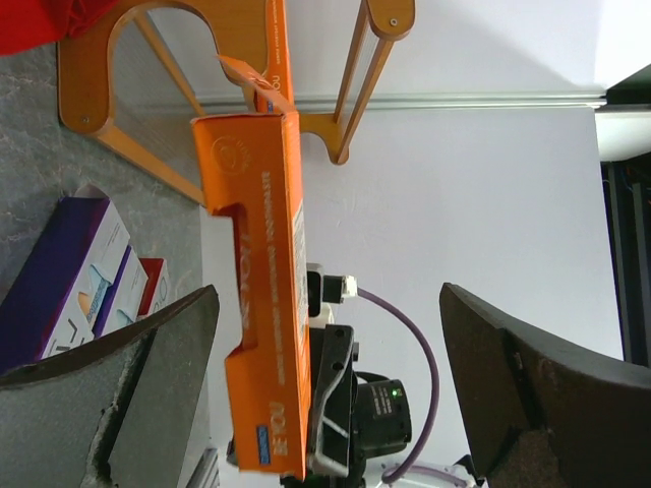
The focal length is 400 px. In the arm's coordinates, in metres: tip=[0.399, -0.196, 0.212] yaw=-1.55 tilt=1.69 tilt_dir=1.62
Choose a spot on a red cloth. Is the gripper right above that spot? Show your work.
Red cloth: at (31, 22)
Where the gripper would land: (290, 299)
Error right in the image ≈ -0.249 m
Error up in the image ≈ -0.017 m (measured in the arm's xy plane; from this camera angle, the point appears above the landing spot)
Image right, in the arm's axes = (cos(yaw), sin(yaw)) = (cos(-1.55), sin(-1.55)) = (0.021, -1.000)
Image up, in the arm's axes = (-sin(yaw), cos(yaw)) = (1.000, 0.021)
Move = error right × image right + error up × image up = -0.249 × (0.021, -1.000) + (-0.017) × (1.000, 0.021) = (-0.022, 0.249) m
New position = tip + move = (0.399, -0.196) + (-0.022, 0.249) = (0.377, 0.053) m
Distance to move = √((-0.022)² + 0.249²) = 0.250 m
Lined up (within 0.02 m)? 0.250 ≥ 0.02, so no
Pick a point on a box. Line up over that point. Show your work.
Box: at (51, 305)
Where the gripper would land: (290, 299)
Error right in the image ≈ -0.077 m
Error up in the image ≈ 0.093 m
Image right, in the arm's axes = (cos(yaw), sin(yaw)) = (cos(-1.55), sin(-1.55)) = (0.021, -1.000)
Image up, in the arm's axes = (-sin(yaw), cos(yaw)) = (1.000, 0.021)
Move = error right × image right + error up × image up = -0.077 × (0.021, -1.000) + 0.093 × (1.000, 0.021) = (0.091, 0.079) m
New position = tip + move = (0.399, -0.196) + (0.091, 0.079) = (0.490, -0.117) m
Distance to move = √(0.091² + 0.079²) = 0.121 m
Lined up to begin with (within 0.02 m)? 0.121 ≥ 0.02, so no
